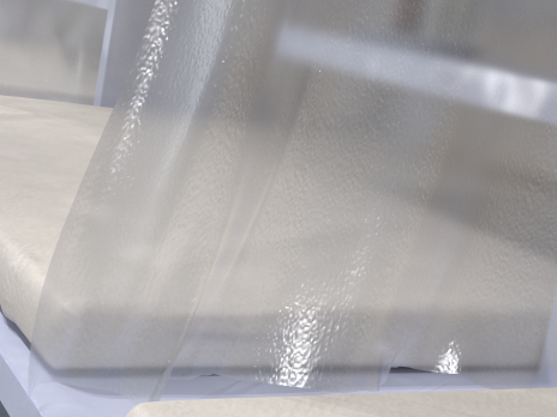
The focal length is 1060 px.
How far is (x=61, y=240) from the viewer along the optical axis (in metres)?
1.15

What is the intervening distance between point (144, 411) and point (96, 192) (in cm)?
27

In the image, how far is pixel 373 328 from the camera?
127cm

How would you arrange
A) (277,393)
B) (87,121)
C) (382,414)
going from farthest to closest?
(87,121), (277,393), (382,414)

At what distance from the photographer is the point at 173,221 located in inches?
44.8

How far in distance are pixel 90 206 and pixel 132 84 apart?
142 mm

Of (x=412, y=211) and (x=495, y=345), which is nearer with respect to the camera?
(x=412, y=211)

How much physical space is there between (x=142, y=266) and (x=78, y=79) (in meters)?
2.27

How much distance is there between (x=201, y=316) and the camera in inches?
47.9

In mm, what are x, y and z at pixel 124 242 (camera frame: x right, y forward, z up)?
(-168, 1164, -37)

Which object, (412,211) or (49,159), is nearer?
(412,211)

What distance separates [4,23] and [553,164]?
7.19 feet

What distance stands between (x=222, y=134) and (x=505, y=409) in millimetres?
433

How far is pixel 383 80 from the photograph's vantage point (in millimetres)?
1250

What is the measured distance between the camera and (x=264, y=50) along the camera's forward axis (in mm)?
1127

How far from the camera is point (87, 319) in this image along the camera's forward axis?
1185 millimetres

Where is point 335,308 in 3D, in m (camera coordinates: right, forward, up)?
(0.07, 1.26, -0.12)

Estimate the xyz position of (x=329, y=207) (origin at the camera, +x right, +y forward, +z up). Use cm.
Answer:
(6, 126, 0)

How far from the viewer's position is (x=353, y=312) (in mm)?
1262

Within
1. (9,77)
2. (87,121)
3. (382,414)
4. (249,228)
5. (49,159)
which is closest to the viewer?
(382,414)

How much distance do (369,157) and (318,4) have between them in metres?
0.19

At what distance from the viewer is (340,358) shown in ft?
4.11

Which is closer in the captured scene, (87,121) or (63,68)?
(87,121)
